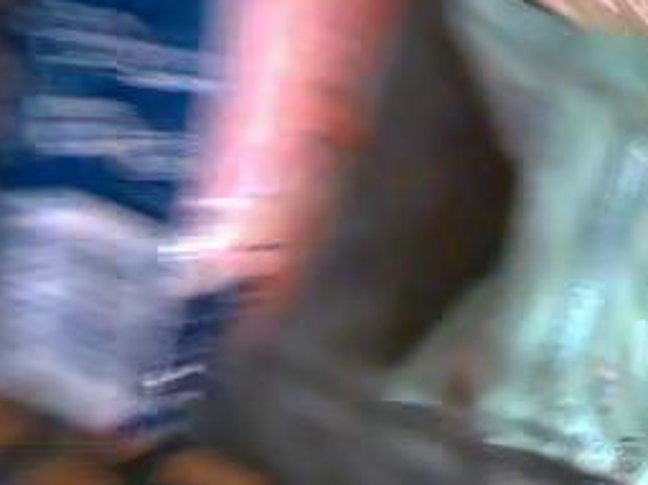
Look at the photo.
how far away is the teal packet located at <608, 260> from the camera in this shot
Roughly is fine. Tell me briefly. Answer: 7 inches or so.
Is the distance from the camera to pixel <466, 140> smaller than the distance from the camera to pixel <608, 361>? Reply YES or NO. Answer: NO
So how far away from us is pixel <235, 262> in this picture? Roughly is fine. Tell me briefly. Answer: About 7 inches from the camera.
At what distance from the camera does pixel <527, 275> appear? Roughly is fine. Tell me briefly. Answer: 7 inches from the camera.
Determine the distance from pixel <359, 151> to the teal packet located at <608, 260>. Roughly is fine. Tell me briefly. Answer: Somewhere around 3 inches.
